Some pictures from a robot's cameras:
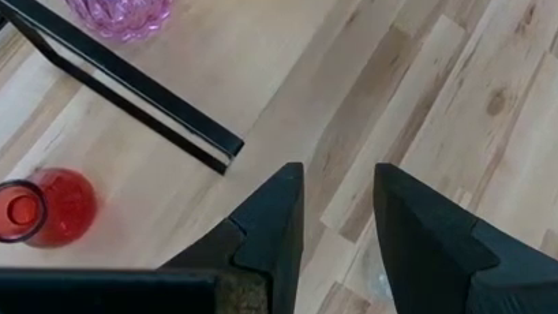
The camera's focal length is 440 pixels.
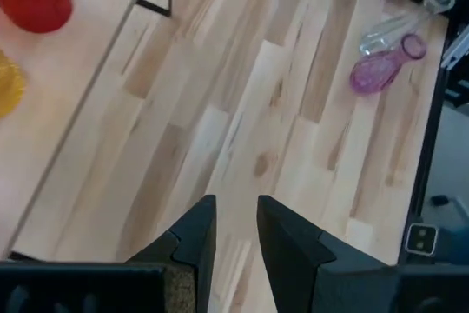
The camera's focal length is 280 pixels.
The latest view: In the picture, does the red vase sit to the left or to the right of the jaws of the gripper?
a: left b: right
a
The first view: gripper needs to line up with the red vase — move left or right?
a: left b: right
a
